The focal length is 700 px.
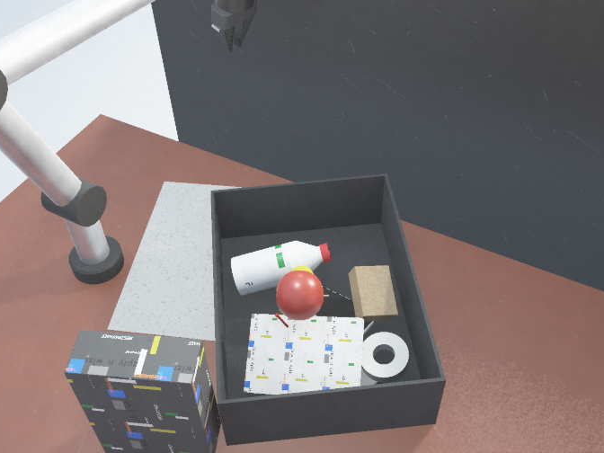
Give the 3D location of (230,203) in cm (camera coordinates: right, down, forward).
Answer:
(-12.3, -3.9, 119.7)

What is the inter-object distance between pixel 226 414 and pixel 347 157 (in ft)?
2.66

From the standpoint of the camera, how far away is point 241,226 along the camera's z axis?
1.24 metres

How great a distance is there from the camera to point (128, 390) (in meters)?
0.84

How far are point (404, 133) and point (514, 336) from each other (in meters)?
0.53

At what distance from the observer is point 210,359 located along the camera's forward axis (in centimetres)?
109.1

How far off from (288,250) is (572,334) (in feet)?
1.52

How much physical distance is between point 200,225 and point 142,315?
216mm

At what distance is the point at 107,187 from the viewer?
136.4 centimetres

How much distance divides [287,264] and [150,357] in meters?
0.34

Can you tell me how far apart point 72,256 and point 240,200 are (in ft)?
1.01

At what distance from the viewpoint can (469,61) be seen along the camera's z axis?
4.203 feet

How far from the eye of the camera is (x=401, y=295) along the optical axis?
45.15 inches

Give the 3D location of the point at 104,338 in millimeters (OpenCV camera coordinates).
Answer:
(-245, 139, 862)

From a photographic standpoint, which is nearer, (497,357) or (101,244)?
(497,357)

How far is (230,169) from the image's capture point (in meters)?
1.39

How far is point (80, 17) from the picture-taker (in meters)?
0.93

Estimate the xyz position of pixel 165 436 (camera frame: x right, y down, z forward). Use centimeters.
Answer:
(-18.2, 28.0, 92.8)

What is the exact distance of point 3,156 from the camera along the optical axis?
2.72 meters
